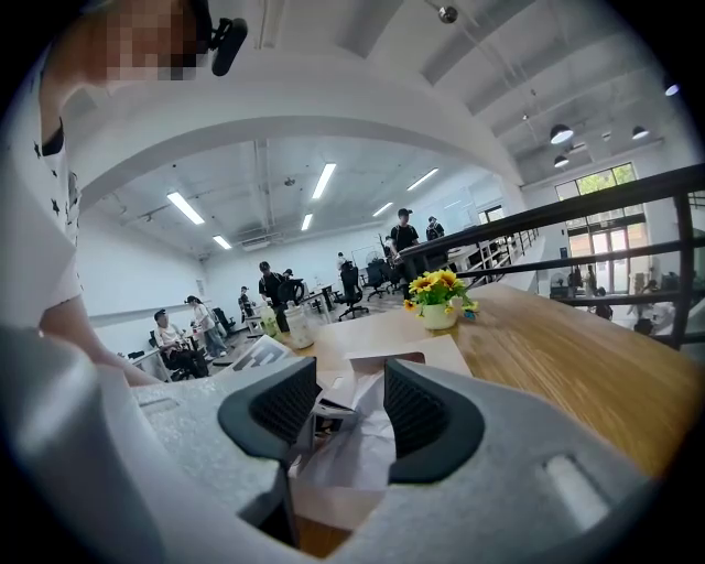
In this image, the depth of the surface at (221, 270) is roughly 505 cm.
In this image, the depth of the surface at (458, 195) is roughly 414 cm.
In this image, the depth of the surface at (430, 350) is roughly 28 cm.
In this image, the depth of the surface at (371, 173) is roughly 417 cm.
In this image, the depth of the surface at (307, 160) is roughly 299 cm.
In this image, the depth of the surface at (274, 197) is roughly 386 cm.
